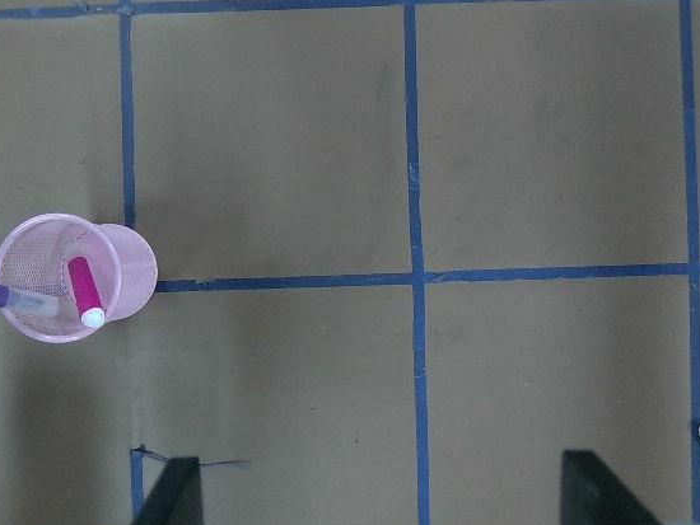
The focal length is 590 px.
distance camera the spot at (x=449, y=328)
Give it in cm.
51.1cm
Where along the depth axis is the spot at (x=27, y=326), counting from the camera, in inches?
16.1in
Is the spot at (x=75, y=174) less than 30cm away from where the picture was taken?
no
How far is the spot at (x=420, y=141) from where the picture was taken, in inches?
20.0in
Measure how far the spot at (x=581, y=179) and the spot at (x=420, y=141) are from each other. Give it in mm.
141mm
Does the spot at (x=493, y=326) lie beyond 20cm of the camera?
yes
